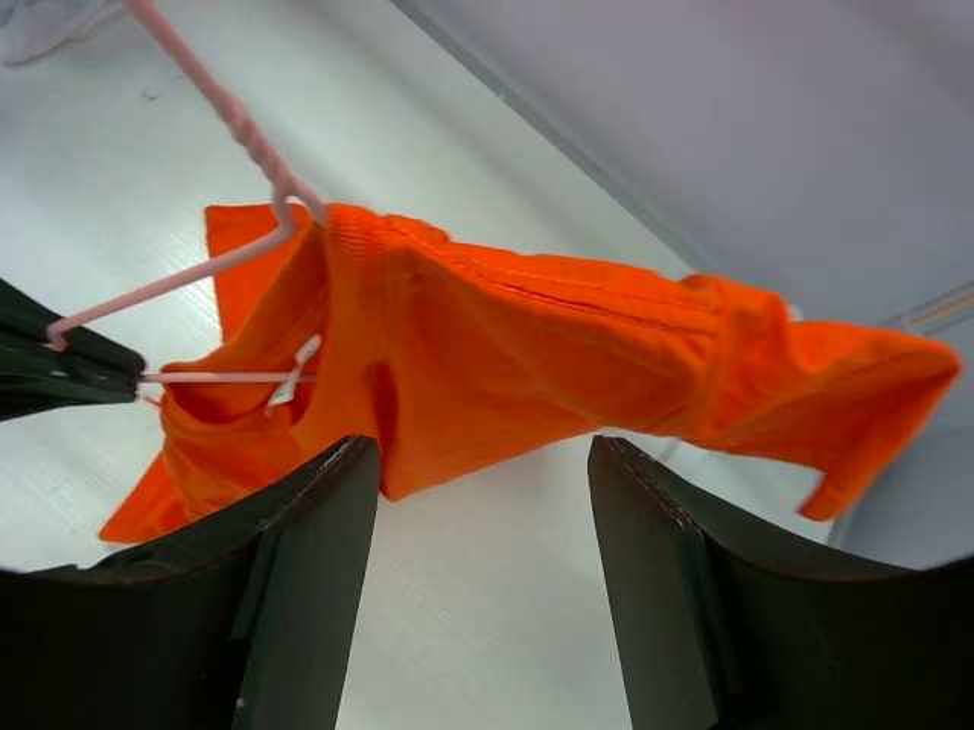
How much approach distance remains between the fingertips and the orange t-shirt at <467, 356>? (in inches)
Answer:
1.7 in forward.
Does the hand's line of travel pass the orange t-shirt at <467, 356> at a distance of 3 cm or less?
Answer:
yes
